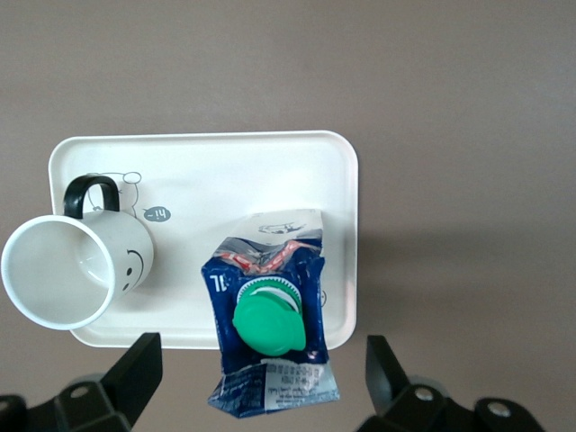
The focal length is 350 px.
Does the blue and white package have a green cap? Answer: Yes, the blue and white package has a green cap.
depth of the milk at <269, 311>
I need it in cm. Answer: Roughly 17.3 cm.
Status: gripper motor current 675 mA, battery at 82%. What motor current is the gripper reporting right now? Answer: 675 mA
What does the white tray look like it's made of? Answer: Smooth, hard plastic
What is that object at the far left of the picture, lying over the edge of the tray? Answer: It is a white mug with a black handle.
